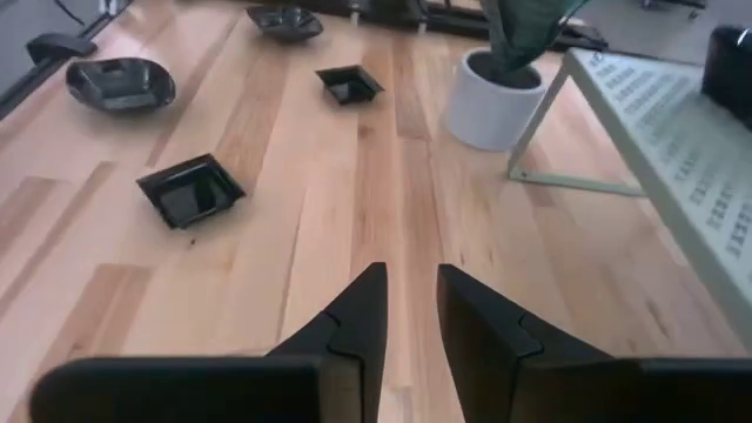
Prompt: Which vertical rule-of-thirds line is the white pot at pixel <489, 111> farther from: right or left?
Response: Left

Prompt: Scanning the photo from its right edge to its left, does the centre come after or before the small square black plate at pixel <192, 189>?
Response: Before

